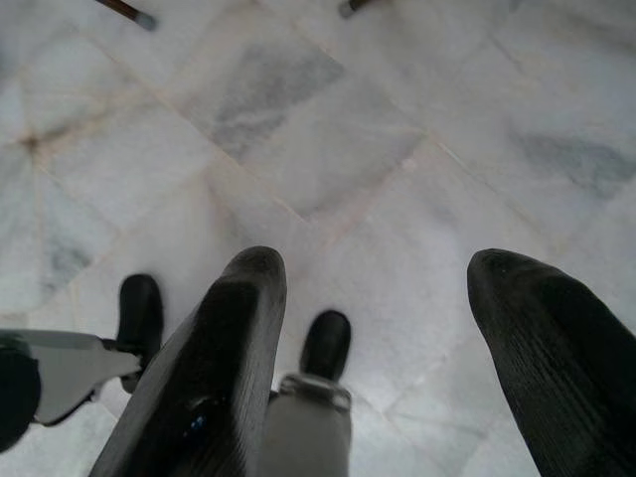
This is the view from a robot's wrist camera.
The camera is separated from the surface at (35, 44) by 79.4 centimetres.
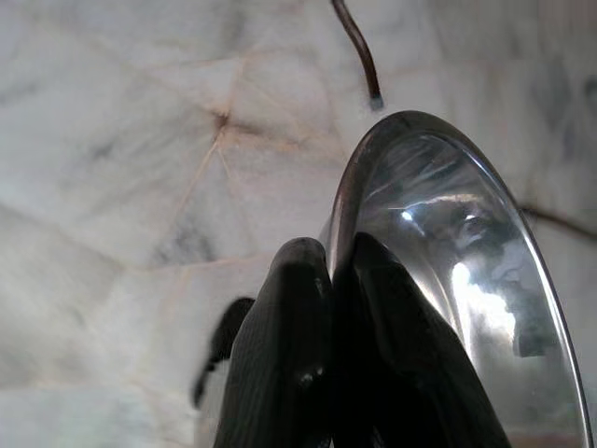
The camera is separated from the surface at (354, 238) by 8.9 centimetres.
